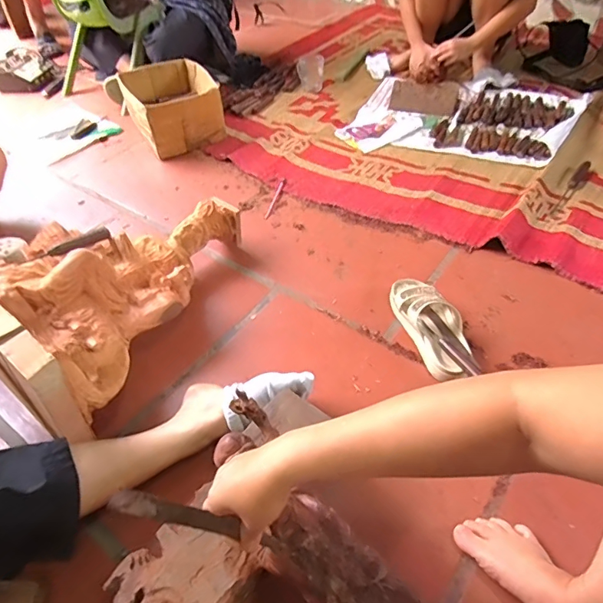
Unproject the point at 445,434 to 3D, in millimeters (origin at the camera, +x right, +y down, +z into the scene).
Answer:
(108, 100, 337)

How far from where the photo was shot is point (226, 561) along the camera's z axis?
1.664 ft

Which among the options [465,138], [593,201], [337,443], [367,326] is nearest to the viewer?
[337,443]

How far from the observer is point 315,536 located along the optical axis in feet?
1.480

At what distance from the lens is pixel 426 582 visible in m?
0.553

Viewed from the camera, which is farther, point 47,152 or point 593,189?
point 47,152

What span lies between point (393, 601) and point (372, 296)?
22.14 inches

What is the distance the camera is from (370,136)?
1.338m

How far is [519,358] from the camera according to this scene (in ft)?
2.533

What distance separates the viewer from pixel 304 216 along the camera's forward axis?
42.70 inches

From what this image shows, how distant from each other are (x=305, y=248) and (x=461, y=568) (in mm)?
664

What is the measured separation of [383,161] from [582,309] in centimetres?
64.8

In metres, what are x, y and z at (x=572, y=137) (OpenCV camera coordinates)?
(0.737, -0.445, 1.216)

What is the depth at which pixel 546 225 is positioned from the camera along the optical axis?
1.008 meters

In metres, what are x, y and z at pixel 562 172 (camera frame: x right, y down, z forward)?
(0.672, -0.331, 1.151)

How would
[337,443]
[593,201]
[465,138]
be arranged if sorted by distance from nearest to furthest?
[337,443] < [593,201] < [465,138]

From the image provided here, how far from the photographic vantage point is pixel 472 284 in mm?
901

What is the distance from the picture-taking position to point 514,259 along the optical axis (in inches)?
36.83

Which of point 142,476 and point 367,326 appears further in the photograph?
point 367,326

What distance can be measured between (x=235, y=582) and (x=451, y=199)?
94.3 centimetres

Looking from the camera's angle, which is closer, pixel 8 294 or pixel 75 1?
pixel 8 294

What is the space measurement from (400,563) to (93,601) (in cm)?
39.2

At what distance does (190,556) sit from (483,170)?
1100mm
